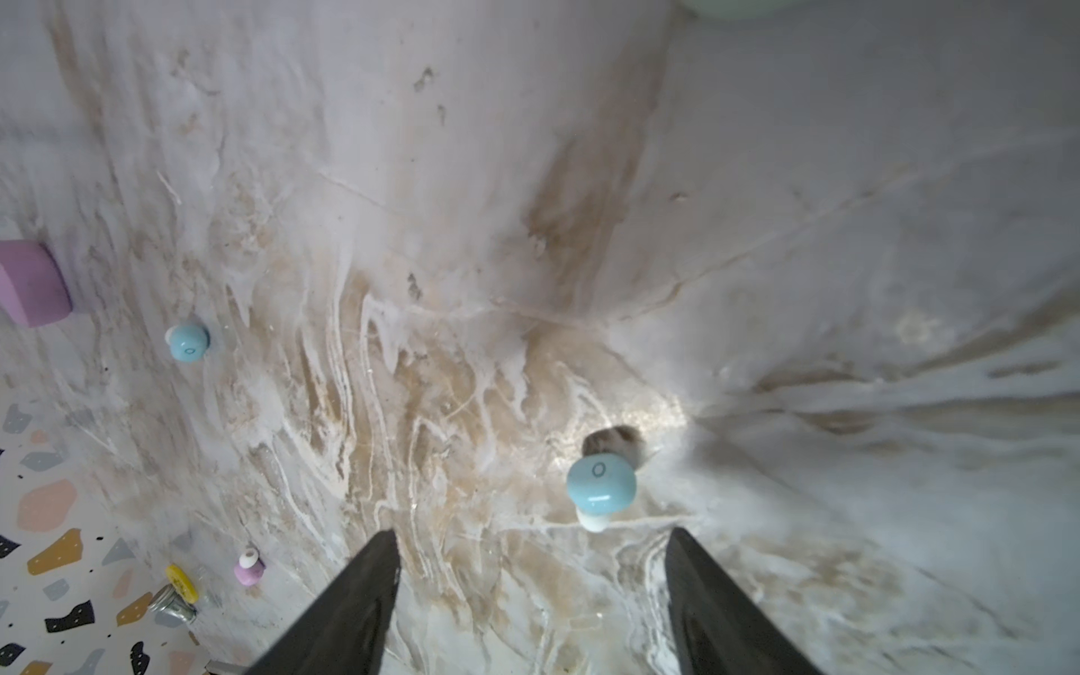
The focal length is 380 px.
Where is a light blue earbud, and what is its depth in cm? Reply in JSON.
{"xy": [602, 481], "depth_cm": 10.8}
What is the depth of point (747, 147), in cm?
7.8
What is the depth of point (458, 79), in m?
0.100
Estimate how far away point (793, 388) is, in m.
0.090
